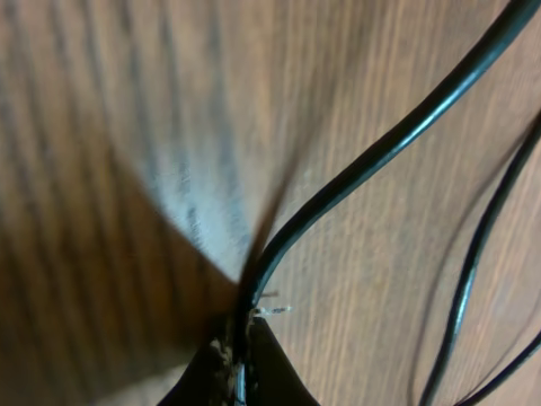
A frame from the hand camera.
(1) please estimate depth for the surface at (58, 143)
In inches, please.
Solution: 2.3 in.
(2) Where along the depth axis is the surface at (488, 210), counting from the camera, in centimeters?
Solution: 14.9 cm.
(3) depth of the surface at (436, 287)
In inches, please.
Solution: 6.1 in.
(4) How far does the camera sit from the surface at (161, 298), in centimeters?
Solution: 8.1 cm.
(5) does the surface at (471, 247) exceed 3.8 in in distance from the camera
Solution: Yes.
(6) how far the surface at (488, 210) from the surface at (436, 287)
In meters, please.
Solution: 0.036 m.
